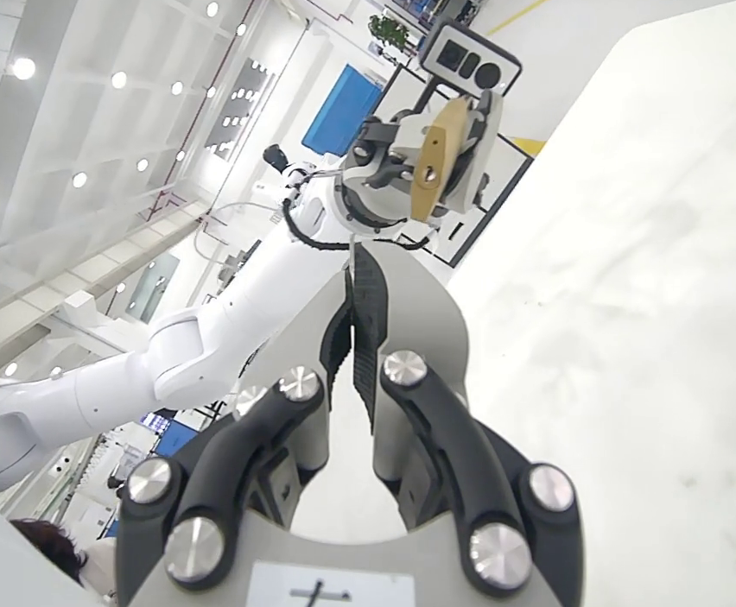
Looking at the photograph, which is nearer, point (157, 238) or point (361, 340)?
point (361, 340)

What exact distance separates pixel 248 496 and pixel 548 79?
2.77 metres

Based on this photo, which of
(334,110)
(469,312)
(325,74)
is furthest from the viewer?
(325,74)

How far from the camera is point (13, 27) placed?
263.8cm

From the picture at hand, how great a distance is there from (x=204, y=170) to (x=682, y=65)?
6.31 metres

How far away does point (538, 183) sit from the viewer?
0.55 m

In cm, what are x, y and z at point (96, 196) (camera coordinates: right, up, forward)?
(-340.9, 134.6, 477.1)

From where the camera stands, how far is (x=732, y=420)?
0.767 feet

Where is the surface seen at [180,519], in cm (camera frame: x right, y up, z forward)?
(-3.0, -3.4, 6.4)

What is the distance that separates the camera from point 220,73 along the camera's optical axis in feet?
17.86

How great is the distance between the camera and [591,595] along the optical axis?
261 millimetres

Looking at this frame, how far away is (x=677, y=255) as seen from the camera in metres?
0.31

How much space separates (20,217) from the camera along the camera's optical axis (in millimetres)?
3820

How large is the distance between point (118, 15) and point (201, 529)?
16.350ft

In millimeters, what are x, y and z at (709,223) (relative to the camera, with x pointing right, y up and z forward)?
(239, 56, 300)

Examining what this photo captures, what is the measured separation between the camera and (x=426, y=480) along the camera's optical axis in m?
0.08

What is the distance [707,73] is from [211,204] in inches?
247.10

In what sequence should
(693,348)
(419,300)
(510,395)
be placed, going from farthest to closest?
(510,395) → (693,348) → (419,300)

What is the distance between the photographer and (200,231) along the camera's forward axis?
18.885ft

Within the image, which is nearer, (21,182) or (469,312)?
(469,312)

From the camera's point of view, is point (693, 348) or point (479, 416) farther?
point (479, 416)

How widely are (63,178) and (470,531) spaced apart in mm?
5414

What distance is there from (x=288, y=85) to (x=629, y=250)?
614.9 centimetres
